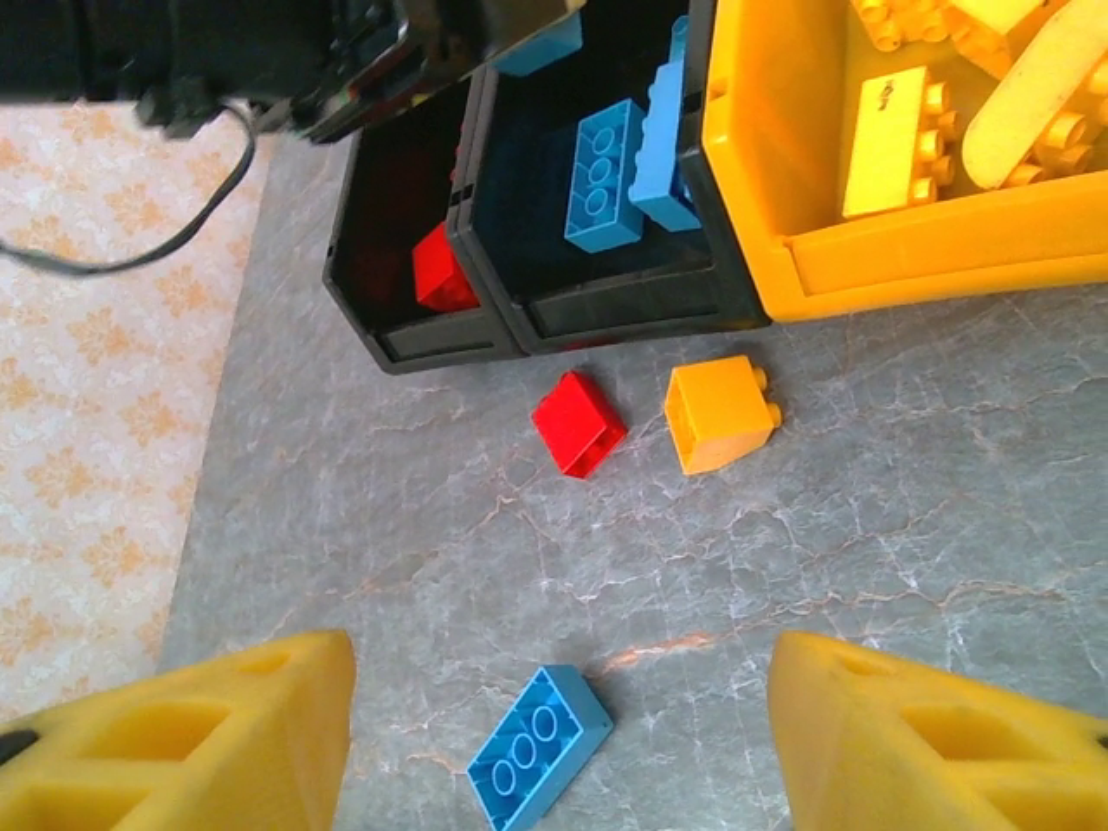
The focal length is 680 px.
To pick up the red lego at (580,421), how wide is it across?
(1) 3 centimeters
(2) 1 centimeter
(3) 2 centimeters
Answer:
(1)
What's the distance between the orange lego at (721,412) and the loose blue lego at (539,745)?
(1) 5 centimeters
(2) 15 centimeters
(3) 9 centimeters
(4) 26 centimeters
Answer:
(2)
Report the point-to-point distance between the red lego at (580,421) and the orange-yellow container at (935,260).
(1) 73 centimeters
(2) 16 centimeters
(3) 34 centimeters
(4) 159 centimeters
Answer:
(2)
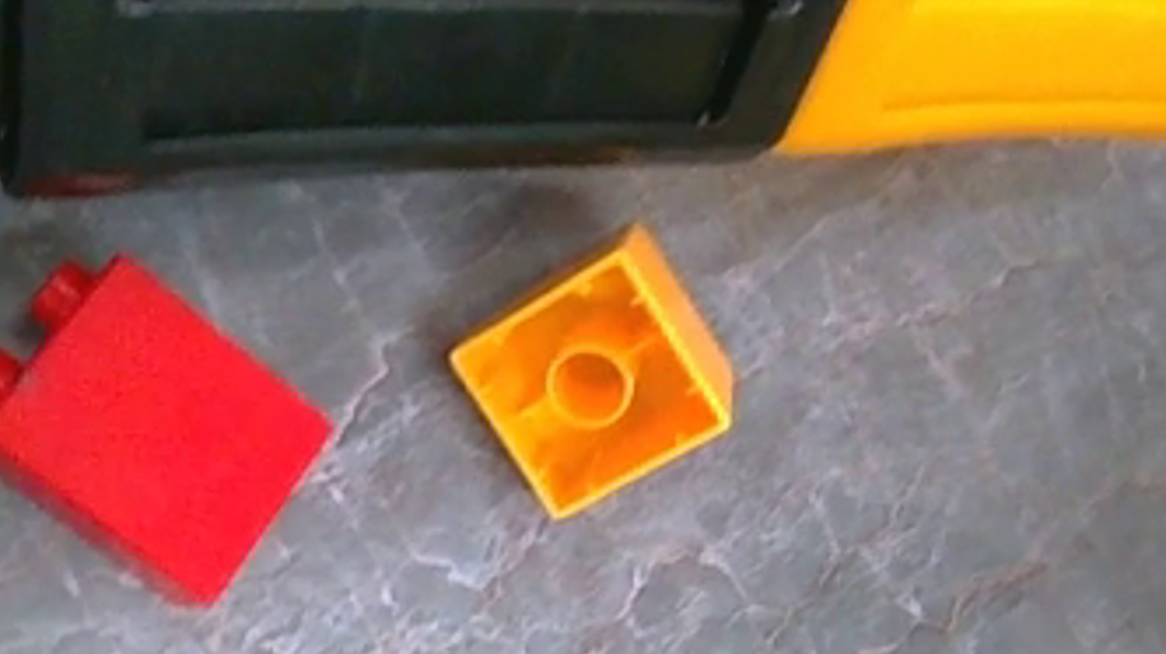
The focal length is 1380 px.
To pick up the loose red brick at (148,424), how wide is it across?
(1) 4 centimeters
(2) 8 centimeters
Answer:
(1)
What's the distance between the loose red brick at (148,424) and the orange brick at (593,365)?
(1) 14 centimeters
(2) 7 centimeters
(3) 4 centimeters
Answer:
(2)
